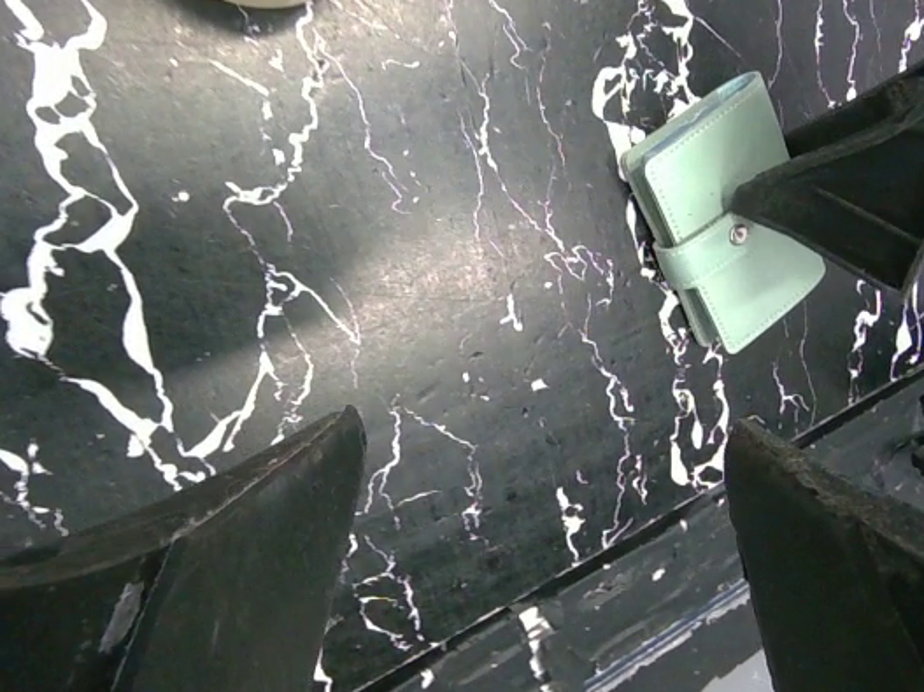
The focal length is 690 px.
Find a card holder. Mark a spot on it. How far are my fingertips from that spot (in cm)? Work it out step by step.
Where the fingertips would meet: at (540, 425), depth ~ 14.9 cm
Card holder: at (739, 275), depth ~ 31.0 cm
Ahead = object depth - fingertip depth = 31.0 - 14.9 = 16.1 cm
Right of the fingertips ~ 8.8 cm
Down from the fingertips ~ -4.7 cm
Total distance = sqrt(ahead**2 + right**2 + down**2) = sqrt(16.1**2 + 8.8**2 + (-4.7)**2) = 18.9 cm
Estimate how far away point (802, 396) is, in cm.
38.2
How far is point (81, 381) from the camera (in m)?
0.21
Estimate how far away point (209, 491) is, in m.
0.10
